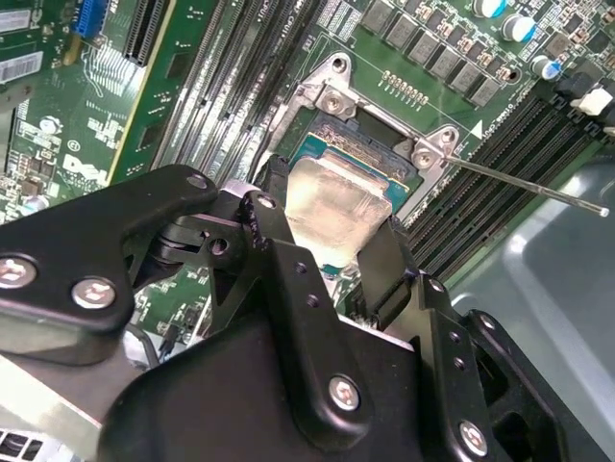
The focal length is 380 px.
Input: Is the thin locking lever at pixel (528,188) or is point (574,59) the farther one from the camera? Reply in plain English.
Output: Farther: point (574,59)
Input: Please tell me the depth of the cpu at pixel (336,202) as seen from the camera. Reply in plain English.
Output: 145mm, roughly.
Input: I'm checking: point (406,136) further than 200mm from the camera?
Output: no
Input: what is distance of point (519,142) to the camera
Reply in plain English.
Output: The camera is 163mm from point (519,142).
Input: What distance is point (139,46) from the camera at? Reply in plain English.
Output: Maybe 136mm.
